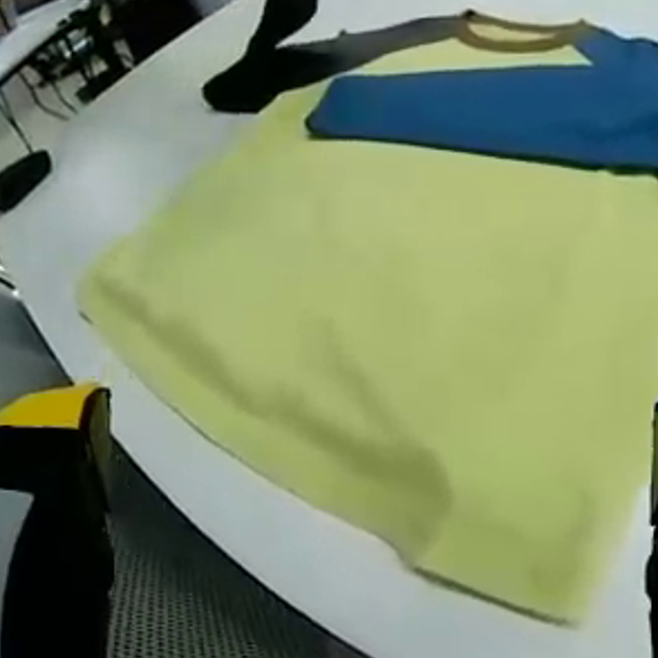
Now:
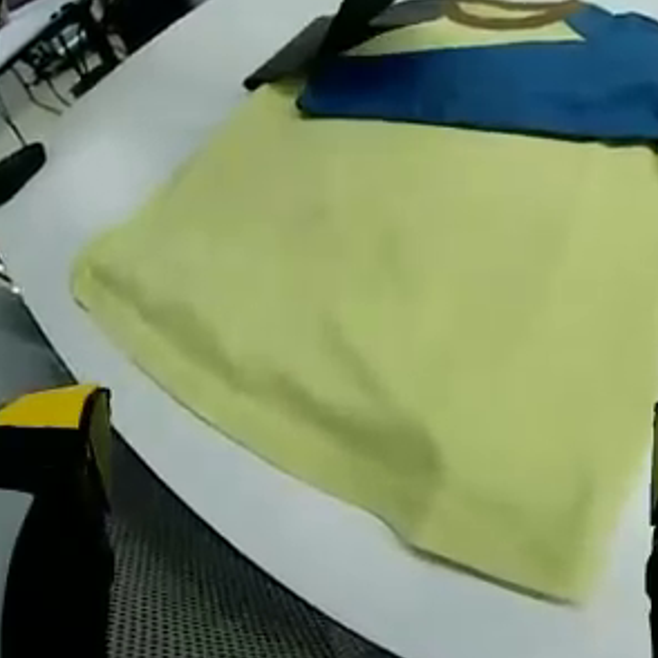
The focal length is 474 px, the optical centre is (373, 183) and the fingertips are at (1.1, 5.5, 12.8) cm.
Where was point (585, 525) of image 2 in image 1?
[585, 547]
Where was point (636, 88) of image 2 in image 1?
[644, 115]
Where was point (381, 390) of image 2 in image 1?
[385, 412]
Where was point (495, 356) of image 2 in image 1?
[500, 382]
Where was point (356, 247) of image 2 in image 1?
[363, 269]
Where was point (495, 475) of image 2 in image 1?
[499, 499]
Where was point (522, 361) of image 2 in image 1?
[527, 387]
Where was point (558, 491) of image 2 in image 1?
[560, 514]
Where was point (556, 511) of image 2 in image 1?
[557, 534]
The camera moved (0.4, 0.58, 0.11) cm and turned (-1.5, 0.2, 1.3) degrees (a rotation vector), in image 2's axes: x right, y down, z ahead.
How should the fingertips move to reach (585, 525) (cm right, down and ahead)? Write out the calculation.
In image 1: (585, 547)
Lens distortion: too large to triangulate
Estimated depth ≈ 12.7 cm
Right of the camera ≈ 7.8 cm
Down from the camera ≈ 12.5 cm
From the fingertips = (right, down, depth) − fingertips = (7.8, 12.5, 12.7) − (1.1, 5.5, 12.8) = (6.7, 7.0, -0.1) cm
If I closed now, would that point be between the fingertips? no
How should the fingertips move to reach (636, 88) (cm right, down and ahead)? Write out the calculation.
In image 1: (644, 115)
Lens distortion: too large to triangulate
Estimated depth ≈ 27.5 cm
Right of the camera ≈ 17.5 cm
Down from the camera ≈ -6.3 cm
From the fingertips = (right, down, depth) − fingertips = (17.5, -6.3, 27.5) − (1.1, 5.5, 12.8) = (16.4, -11.8, 14.7) cm
If I closed now, would that point be between the fingertips? no
